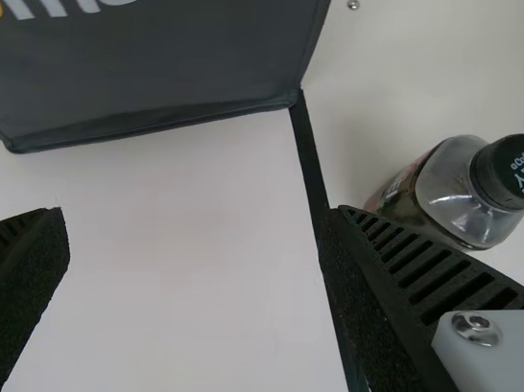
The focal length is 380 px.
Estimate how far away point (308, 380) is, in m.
0.320
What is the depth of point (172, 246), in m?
0.351
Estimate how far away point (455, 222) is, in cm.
22.8
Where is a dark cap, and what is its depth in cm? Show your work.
Location: (500, 164)
Edges: (499, 140), (499, 205)
Apparent span = 205 - 140 = 65 px
True span ≈ 3.5 cm
Depth = focal length * true span / apparent span = 380 * 3.5 / 65 = 20.5 cm
